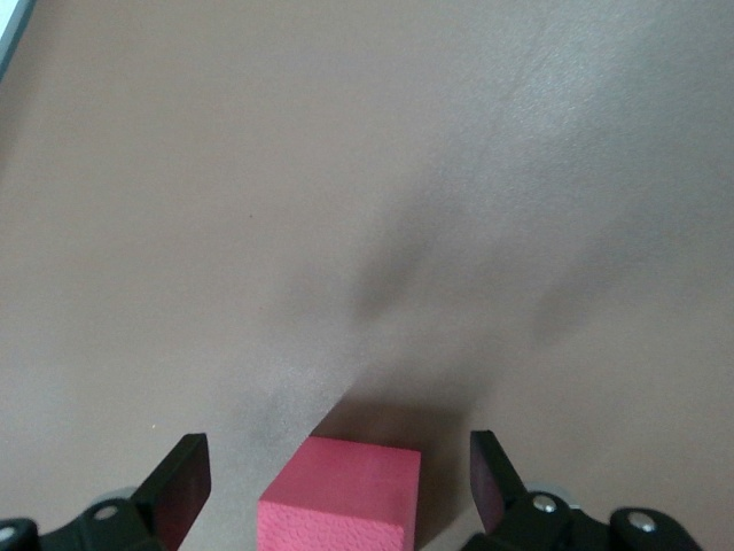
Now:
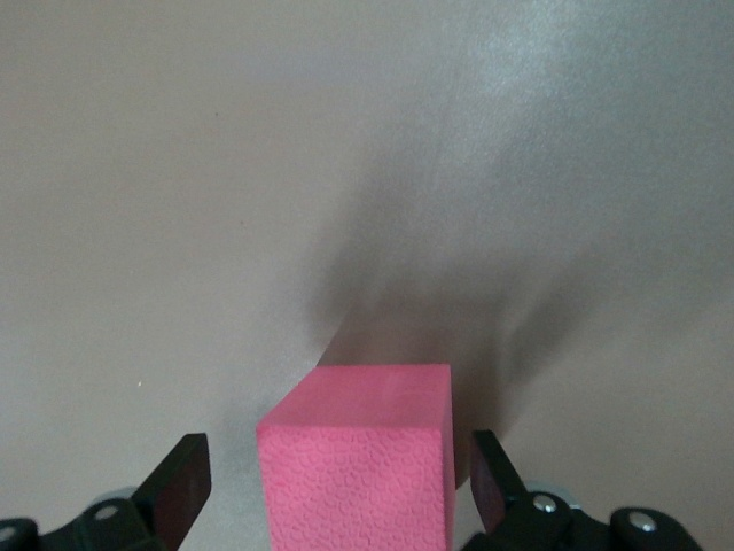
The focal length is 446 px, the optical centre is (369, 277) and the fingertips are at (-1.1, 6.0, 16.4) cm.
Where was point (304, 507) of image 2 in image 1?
out of view
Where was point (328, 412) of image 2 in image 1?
[316, 494]
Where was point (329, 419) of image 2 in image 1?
[317, 503]
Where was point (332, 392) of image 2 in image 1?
[321, 471]
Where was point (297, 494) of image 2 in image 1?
out of view
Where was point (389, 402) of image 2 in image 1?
[366, 490]
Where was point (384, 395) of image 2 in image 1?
[363, 481]
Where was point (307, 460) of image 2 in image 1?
[296, 534]
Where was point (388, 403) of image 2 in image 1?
[365, 491]
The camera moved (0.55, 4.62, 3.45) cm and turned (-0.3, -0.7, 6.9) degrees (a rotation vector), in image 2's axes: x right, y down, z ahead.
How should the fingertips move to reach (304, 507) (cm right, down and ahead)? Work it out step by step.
In image 1: out of view, so can't triangulate
Depth ≈ 14.6 cm
Right of the camera = (x - centre x) × depth / focal length = (304 - 369) × 14.6 / 446 = -2.1 cm
Down from the camera = (y - centre y) × depth / focal length = (507 - 277) × 14.6 / 446 = 7.5 cm
From the fingertips = (right, down, depth) - fingertips = (-2.1, 7.5, 14.6) - (-1.1, 6.0, 16.4) = (-1.0, 1.5, -1.8) cm
Between the fingers? maybe
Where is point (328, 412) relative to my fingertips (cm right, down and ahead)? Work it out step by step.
In image 1: (316, 494)
Lens distortion: small
With the camera's turn undone = (316, 494) rotated by (0.3, 0.7, -6.9) degrees = (348, 495)
Shift in y = 495 - 412 = 83 px
Pixels from centre = 495 - 277 = 218 px
Depth = (focal length × move down - pixels from centre × move ahead) / shift = (446 × 4.62 - 218 × 3.45) / 83 = (2060.52 - 752.1) / 83 = 1308.42 / 83 = 15.8 cm
Right of the camera = (x - centre x) × depth / focal length = (328 - 369) × 15.8 / 446 = -1.5 cm
Down from the camera = (y - centre y) × depth / focal length = (412 - 277) × 15.8 / 446 = 4.8 cm
From the fingertips = (right, down, depth) - fingertips = (-1.5, 4.8, 15.8) - (-1.1, 6.0, 16.4) = (-0.4, -1.2, -0.6) cm
Between the fingers? maybe
